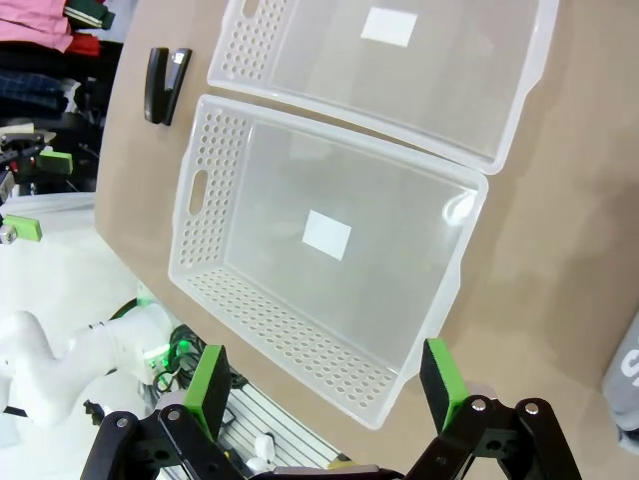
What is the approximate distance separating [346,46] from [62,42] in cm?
144.4

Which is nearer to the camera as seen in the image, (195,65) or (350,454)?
(350,454)

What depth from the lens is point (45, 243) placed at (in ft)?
4.389

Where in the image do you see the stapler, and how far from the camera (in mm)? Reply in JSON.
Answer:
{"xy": [164, 80], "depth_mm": 445}

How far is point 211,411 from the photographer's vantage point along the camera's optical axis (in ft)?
0.353

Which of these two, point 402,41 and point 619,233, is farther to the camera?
point 402,41

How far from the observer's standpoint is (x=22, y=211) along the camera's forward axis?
1.380 meters

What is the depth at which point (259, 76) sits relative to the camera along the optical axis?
0.363m

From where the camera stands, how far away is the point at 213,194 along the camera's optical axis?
39.7 cm

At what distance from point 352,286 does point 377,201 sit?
0.282 ft

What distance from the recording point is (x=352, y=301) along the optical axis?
351 millimetres

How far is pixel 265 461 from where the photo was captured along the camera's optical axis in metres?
0.618

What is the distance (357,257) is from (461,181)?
12.0 cm

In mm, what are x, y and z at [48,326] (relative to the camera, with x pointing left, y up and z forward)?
(1406, -421, 1458)

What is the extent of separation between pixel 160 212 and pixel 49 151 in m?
0.239

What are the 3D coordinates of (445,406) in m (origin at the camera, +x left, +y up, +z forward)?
(-0.039, -0.051, 0.101)

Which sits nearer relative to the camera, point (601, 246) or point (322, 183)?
point (601, 246)

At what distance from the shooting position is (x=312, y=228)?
36.6 centimetres
